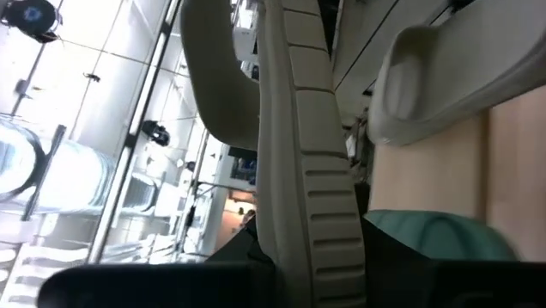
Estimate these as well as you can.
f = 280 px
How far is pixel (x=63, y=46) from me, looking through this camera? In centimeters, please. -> It's roughly 241.3 centimeters from the lens.
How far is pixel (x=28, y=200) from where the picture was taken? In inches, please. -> Looks like 79.9 inches.
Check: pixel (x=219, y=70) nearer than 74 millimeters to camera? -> No
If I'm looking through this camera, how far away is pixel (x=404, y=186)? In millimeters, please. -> About 322 millimeters from the camera.
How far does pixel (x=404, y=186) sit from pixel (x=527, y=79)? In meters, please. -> It's about 0.173 meters.
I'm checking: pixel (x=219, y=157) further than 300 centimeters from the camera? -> Yes
